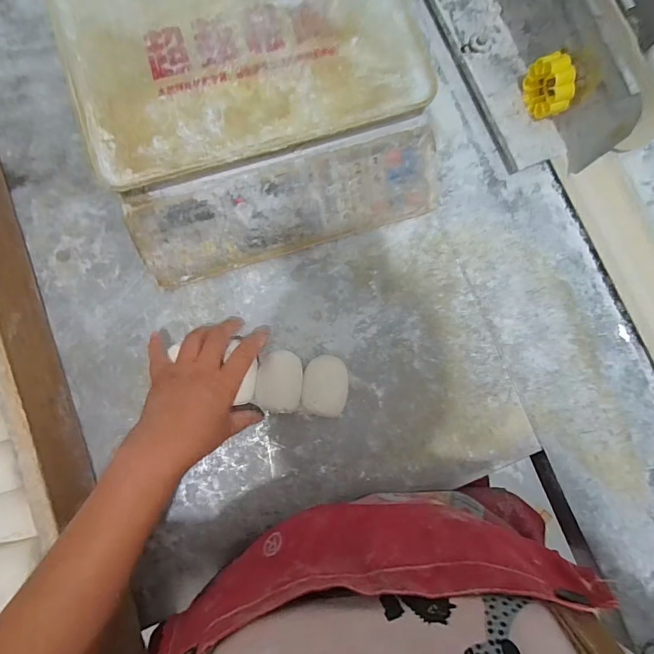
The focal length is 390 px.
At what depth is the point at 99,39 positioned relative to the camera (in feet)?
1.219

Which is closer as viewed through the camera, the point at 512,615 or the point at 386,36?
the point at 512,615

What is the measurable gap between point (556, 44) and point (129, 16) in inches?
18.07

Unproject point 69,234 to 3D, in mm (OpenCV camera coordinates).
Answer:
(-297, -107, 452)

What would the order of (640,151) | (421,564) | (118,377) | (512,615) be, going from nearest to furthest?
(512,615), (421,564), (118,377), (640,151)

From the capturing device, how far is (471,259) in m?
0.468

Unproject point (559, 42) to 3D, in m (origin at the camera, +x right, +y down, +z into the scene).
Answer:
(0.263, -0.323, 0.444)

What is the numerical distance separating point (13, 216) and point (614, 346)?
71.4 cm

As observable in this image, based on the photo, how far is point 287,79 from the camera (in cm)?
37.3

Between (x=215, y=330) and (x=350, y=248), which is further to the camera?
(x=350, y=248)

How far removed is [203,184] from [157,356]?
0.582ft

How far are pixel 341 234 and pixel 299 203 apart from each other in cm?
6.5

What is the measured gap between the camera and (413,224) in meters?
0.469

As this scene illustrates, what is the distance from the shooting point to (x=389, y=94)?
37.8 centimetres

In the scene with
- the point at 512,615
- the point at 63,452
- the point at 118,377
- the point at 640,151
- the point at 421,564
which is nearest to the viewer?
the point at 512,615

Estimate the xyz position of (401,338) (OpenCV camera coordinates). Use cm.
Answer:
(8.7, 1.4, 45.6)

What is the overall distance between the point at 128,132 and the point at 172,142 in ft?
0.136

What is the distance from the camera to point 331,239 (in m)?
0.450

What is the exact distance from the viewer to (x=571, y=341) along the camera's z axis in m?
0.461

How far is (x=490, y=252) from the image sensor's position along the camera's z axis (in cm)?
46.8

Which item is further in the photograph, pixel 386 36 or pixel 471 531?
pixel 386 36

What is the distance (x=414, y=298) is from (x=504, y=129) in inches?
9.30

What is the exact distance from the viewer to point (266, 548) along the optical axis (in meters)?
0.326
